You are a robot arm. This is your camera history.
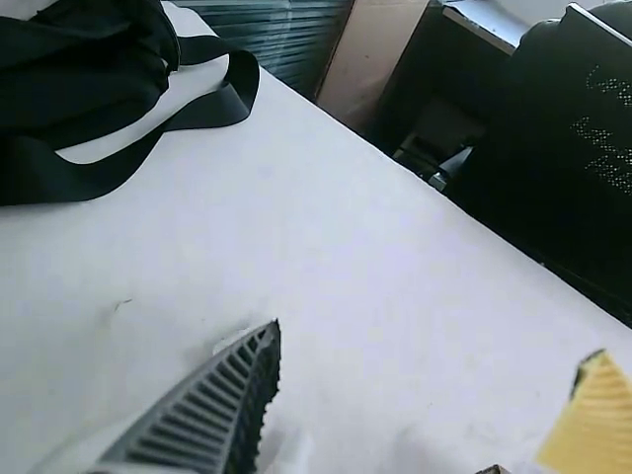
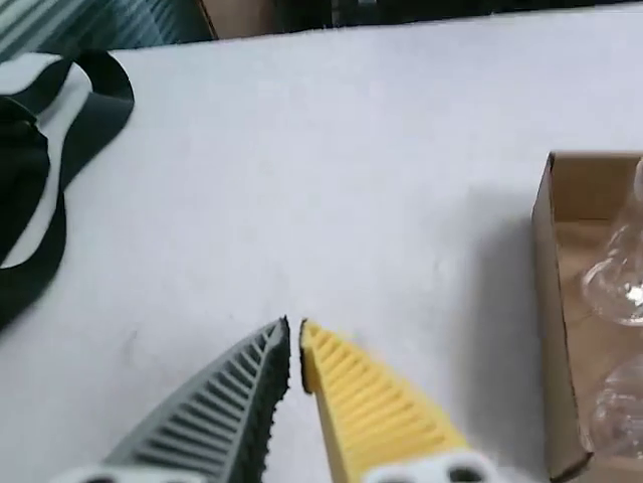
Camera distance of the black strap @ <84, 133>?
~401 millimeters
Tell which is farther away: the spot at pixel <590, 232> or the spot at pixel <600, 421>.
the spot at pixel <590, 232>
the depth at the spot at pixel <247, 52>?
~452 millimeters
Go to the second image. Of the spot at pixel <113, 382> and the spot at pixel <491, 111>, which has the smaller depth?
the spot at pixel <113, 382>
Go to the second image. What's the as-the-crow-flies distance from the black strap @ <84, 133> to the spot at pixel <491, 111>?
~339 millimeters
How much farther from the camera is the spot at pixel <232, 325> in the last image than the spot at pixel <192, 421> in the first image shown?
177 millimeters
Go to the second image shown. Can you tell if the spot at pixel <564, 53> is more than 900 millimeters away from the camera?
no
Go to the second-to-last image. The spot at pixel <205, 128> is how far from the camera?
~397 millimeters
